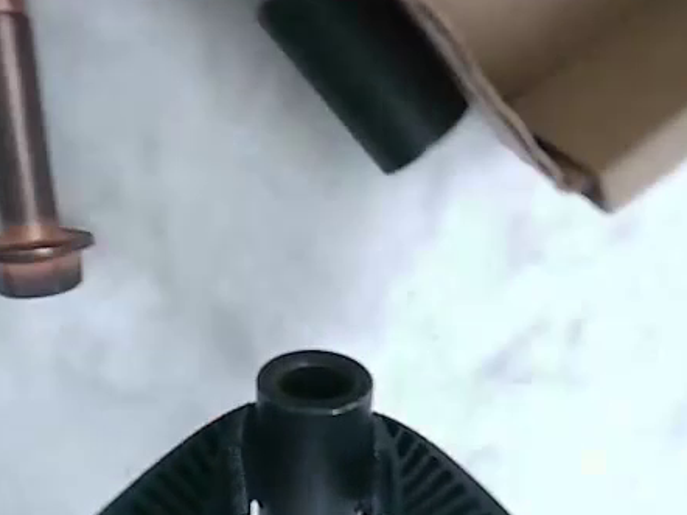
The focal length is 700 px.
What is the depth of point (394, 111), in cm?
12.2
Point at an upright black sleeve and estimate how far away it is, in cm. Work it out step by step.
Location: (313, 461)
Opposite edges: (243, 460), (374, 465)
Size in pixels = √((374 − 243)² + (465 − 460)²) = 131 px
Actual size ≈ 2.3 cm
Distance = focal length × actual size ÷ size in pixels = 700 × 2.3 ÷ 131 = 12.3 cm
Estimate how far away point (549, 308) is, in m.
0.153
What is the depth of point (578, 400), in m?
0.162
